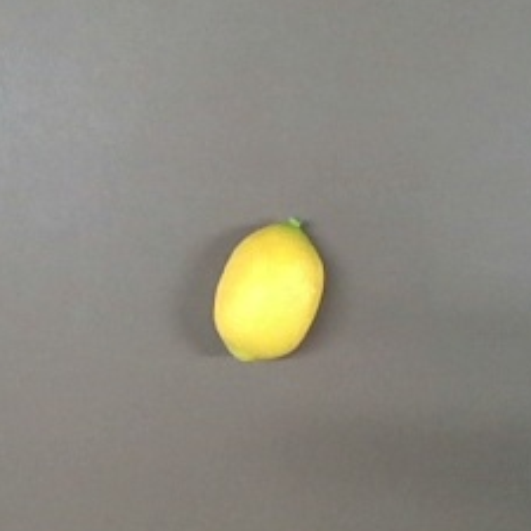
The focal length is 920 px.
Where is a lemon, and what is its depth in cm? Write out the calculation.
Pixel: (272, 274)
Edge pixels: (267, 225), (267, 357)
Size in pixels = 357 - 225 = 132 px
Real size ≈ 8.1 cm
Depth = focal length * real size / size in pixels = 920 * 8.1 / 132 = 56.5 cm
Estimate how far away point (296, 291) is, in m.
0.549
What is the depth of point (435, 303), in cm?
59.5
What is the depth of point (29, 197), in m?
0.607
